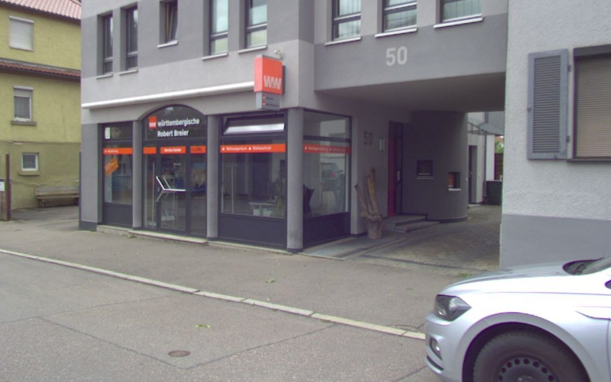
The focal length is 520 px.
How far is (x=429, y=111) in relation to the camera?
14.0 metres

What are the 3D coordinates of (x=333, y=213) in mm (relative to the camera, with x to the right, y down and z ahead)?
(635, 501, 12086)

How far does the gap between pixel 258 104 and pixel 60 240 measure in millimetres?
6226

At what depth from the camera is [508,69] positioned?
24.5 ft

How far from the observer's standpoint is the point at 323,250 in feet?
34.0

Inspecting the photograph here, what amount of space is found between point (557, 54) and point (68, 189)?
2044 centimetres

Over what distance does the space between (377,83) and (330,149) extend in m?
2.07

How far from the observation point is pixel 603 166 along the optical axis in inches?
274

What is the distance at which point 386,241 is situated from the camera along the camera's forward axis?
11461 millimetres

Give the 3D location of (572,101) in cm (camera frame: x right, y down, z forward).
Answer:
(348, -115, 712)

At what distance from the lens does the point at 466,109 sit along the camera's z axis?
1382cm

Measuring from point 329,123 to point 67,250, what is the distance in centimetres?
699

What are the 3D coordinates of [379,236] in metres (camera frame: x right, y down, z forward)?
(1.61, 0.98, 11.64)

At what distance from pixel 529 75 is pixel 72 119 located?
20335 mm

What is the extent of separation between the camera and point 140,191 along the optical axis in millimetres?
12755

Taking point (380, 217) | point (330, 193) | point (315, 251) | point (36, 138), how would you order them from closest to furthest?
1. point (315, 251)
2. point (380, 217)
3. point (330, 193)
4. point (36, 138)

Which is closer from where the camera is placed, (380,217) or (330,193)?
(380,217)

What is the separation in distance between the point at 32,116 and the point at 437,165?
54.7 ft

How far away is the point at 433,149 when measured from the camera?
46.1ft

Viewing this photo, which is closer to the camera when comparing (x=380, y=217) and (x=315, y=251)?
(x=315, y=251)

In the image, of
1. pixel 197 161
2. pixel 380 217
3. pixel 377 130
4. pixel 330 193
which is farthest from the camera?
pixel 197 161

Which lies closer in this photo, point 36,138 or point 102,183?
point 102,183

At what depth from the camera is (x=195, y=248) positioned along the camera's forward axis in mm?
11097
